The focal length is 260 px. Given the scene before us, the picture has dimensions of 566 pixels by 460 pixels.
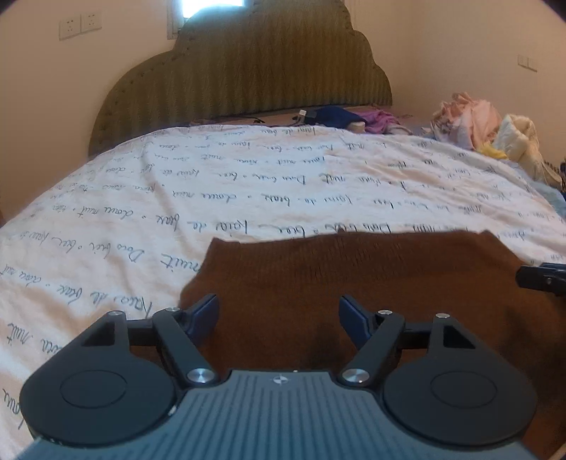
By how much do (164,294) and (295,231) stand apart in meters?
0.148

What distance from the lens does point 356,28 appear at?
1290 mm

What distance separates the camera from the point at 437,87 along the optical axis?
1525 millimetres

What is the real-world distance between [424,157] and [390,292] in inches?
15.94

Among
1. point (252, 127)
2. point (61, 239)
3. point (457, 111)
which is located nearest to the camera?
point (61, 239)

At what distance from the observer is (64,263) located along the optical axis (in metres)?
0.207

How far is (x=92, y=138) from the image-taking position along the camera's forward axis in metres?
0.707

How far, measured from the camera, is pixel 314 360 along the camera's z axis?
0.497ft

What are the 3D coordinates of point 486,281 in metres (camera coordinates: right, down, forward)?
(0.205, 0.043, 0.199)

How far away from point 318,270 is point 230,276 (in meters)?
0.072

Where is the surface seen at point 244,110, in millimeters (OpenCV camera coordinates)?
(-155, -568, 1071)

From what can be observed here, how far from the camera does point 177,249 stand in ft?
0.796

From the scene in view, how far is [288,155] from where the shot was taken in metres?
0.459

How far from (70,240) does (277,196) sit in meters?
0.266

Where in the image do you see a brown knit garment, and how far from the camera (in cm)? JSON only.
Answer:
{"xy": [371, 283], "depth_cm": 20.7}

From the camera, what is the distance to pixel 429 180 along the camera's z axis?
0.393 metres

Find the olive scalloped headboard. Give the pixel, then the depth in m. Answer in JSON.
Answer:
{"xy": [244, 71], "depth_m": 0.973}

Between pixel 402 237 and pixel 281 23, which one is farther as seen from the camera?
pixel 281 23

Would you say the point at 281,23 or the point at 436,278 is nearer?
the point at 436,278
